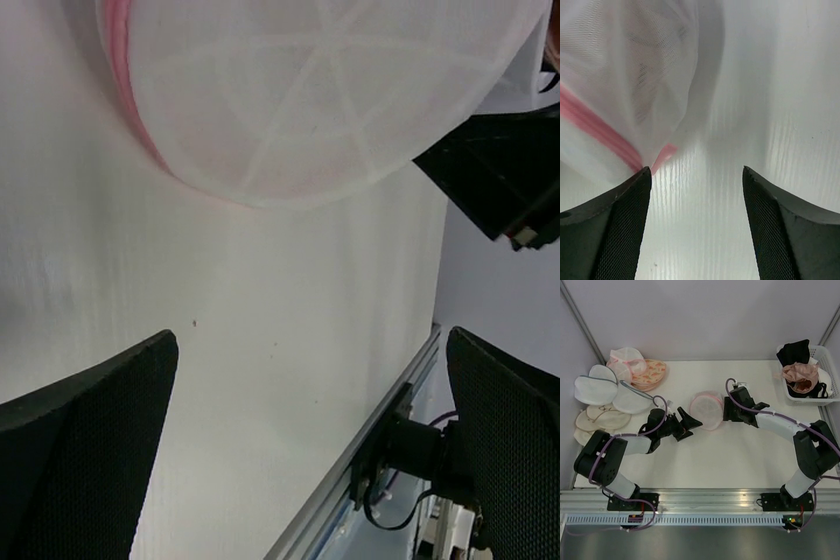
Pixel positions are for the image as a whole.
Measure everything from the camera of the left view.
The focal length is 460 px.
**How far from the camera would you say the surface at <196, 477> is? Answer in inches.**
9.5 inches

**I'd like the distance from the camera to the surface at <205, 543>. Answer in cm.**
25.9 centimetres

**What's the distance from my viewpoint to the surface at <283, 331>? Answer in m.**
0.296 metres

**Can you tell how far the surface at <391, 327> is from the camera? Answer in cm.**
52.1 centimetres

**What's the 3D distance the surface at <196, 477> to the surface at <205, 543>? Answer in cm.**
4.9 centimetres

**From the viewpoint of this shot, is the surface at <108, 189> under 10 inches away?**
Yes

